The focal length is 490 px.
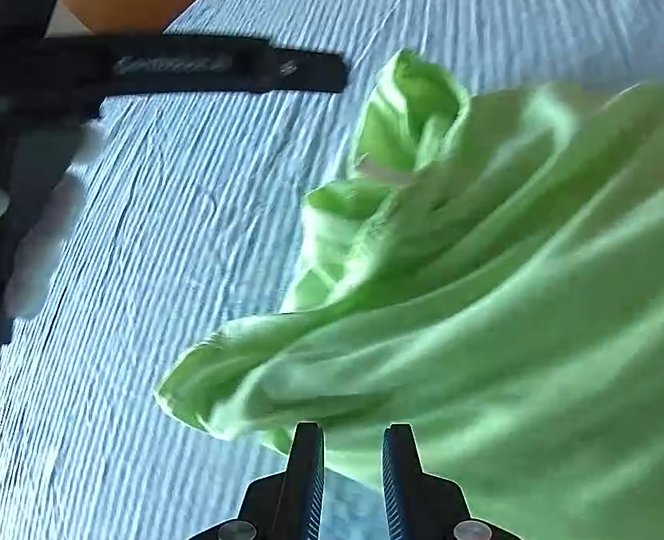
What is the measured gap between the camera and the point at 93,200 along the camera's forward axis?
44.0cm

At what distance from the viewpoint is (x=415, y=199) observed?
0.632 ft

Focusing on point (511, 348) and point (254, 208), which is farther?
point (254, 208)

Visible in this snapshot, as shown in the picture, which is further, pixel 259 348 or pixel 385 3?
pixel 385 3

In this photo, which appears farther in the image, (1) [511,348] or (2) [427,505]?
(1) [511,348]

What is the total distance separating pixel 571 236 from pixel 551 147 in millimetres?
44

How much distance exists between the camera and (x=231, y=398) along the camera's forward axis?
19.0 cm

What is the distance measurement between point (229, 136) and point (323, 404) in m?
0.254

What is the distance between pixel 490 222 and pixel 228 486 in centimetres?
17.4

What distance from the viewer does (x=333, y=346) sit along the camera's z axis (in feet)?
0.604

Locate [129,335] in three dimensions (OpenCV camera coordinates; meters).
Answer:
(-0.138, 0.042, 0.313)

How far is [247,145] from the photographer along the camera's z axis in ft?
1.143

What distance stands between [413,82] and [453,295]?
0.113 m

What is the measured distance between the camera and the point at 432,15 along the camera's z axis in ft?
1.076

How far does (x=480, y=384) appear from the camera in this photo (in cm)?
16.9

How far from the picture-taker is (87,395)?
30.9cm

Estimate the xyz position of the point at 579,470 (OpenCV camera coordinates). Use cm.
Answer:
(8.6, 6.8, 14.5)
